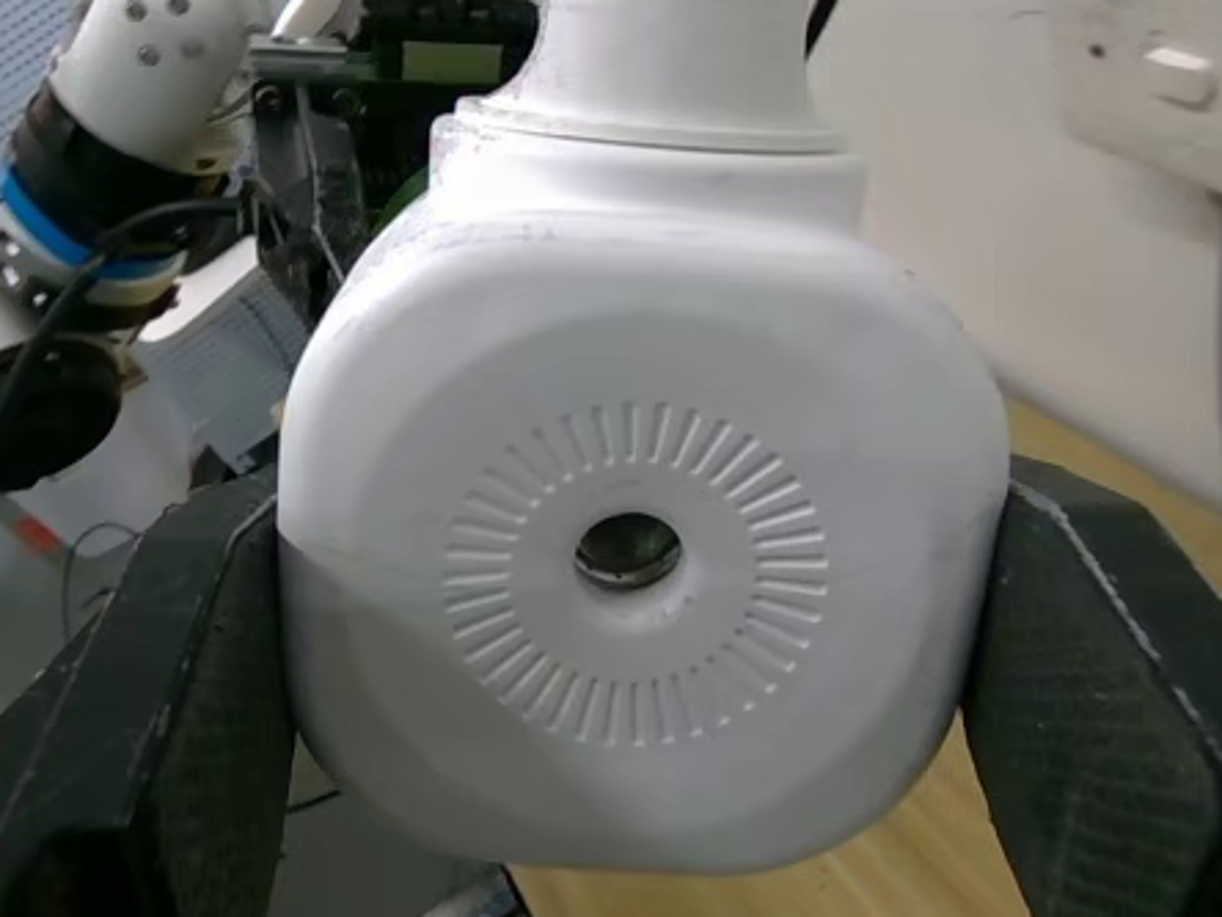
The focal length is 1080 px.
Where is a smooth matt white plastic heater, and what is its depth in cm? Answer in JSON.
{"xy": [642, 469], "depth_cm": 8.3}
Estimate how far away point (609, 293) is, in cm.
7.8
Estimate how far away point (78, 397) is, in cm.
34.2
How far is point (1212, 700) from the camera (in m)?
0.061
